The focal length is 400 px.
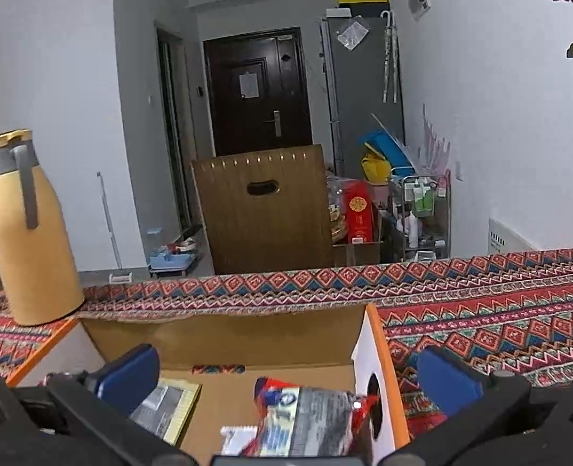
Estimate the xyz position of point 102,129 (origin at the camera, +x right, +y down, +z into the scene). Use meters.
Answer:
(-1.300, -0.744, 2.536)

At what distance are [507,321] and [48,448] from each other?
482 millimetres

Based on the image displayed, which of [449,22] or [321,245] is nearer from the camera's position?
[321,245]

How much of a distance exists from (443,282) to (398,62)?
260.1cm

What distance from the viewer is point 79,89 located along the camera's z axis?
8.038 feet

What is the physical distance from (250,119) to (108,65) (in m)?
2.385

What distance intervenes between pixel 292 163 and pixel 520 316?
0.855 m

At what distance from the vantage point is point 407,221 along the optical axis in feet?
6.476

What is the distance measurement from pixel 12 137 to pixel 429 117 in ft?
6.949

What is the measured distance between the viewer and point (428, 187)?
179.5 cm

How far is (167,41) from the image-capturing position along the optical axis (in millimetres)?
3425

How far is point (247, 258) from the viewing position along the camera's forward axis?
116.3cm

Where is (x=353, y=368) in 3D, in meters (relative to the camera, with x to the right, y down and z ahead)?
(0.067, 0.135, 0.377)

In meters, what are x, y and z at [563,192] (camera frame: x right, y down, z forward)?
(0.730, -0.116, 0.864)

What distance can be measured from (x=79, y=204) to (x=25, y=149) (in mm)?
2513

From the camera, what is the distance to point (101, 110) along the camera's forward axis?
8.192 ft

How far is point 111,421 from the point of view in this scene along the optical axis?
6.6 centimetres

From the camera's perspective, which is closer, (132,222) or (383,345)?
(383,345)

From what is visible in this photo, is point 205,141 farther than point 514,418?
Yes

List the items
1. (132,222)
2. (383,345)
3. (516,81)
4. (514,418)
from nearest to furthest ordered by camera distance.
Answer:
(514,418) → (383,345) → (516,81) → (132,222)

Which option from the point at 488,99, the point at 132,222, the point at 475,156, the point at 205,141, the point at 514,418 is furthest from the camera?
the point at 205,141

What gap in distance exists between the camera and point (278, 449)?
8.65 inches

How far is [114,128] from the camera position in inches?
99.87
